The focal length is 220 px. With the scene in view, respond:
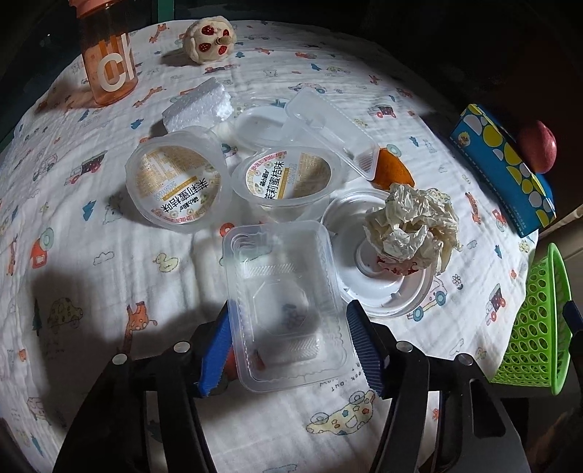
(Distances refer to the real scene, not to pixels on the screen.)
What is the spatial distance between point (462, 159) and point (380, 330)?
339 mm

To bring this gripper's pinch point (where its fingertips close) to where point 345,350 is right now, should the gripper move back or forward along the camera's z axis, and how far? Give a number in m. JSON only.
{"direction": "back", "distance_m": 0.020}

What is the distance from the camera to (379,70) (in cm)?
34.7

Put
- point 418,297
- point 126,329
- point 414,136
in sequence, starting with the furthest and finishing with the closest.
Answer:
point 414,136, point 418,297, point 126,329

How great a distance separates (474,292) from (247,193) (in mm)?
223

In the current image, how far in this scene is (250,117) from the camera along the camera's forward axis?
199mm

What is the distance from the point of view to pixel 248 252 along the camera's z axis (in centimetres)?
13.6

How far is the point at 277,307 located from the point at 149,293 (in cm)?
8.4

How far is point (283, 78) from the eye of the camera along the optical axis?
0.248 meters

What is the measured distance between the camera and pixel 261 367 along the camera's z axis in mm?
115

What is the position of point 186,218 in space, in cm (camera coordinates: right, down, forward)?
(-6.9, -2.0, 13.7)

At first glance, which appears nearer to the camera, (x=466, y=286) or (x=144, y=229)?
(x=144, y=229)

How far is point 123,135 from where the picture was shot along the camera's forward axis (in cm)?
16.7

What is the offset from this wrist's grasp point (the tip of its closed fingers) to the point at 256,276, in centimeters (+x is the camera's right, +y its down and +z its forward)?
(-2.1, -1.7, 0.6)

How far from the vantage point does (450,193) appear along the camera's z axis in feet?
0.701

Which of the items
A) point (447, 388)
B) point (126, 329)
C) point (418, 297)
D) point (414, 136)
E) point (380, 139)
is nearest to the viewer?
point (447, 388)

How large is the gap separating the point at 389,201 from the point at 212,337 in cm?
11.2

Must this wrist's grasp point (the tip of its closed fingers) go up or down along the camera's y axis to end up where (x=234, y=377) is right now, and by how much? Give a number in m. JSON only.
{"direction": "down", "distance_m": 0.042}

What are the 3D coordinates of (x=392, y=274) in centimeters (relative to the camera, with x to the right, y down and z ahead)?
(7.5, 2.0, 15.4)

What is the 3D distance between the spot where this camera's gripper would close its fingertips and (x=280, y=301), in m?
0.007

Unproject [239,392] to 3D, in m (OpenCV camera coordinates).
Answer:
(-0.030, 0.086, 0.110)

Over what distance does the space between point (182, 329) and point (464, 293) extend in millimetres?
231

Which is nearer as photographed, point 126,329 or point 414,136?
point 126,329

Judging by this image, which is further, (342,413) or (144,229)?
(144,229)

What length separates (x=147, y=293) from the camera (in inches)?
4.77

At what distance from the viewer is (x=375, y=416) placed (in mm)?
111

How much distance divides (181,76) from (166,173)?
245 mm
